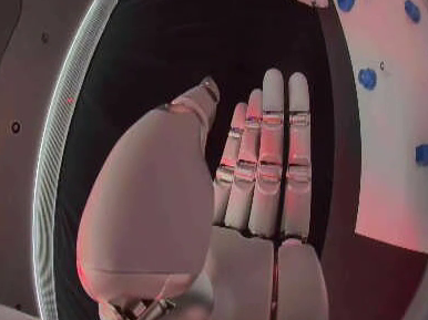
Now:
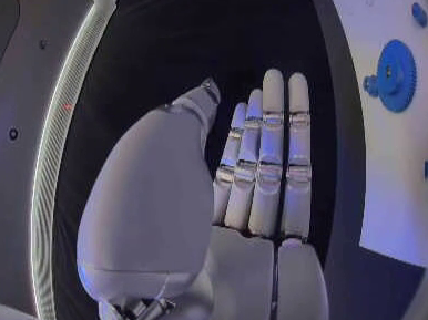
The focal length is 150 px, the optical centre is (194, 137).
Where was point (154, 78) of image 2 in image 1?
[156, 73]
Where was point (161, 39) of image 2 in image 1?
[163, 34]
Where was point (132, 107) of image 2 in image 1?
[134, 102]
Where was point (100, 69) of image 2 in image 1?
[102, 63]
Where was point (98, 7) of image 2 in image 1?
[99, 1]
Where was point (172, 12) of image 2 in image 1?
[174, 8]
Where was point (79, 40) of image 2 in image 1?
[80, 34]
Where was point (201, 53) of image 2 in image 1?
[202, 49]
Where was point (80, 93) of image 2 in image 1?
[82, 87]
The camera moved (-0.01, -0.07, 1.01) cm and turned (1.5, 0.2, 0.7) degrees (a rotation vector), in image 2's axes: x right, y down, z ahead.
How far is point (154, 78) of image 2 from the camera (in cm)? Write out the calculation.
In image 1: (156, 73)
Lens distortion: too large to triangulate
Estimated depth ≈ 65.2 cm
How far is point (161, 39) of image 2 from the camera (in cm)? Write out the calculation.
In image 1: (163, 34)
Lens distortion: too large to triangulate
Estimated depth ≈ 71.6 cm
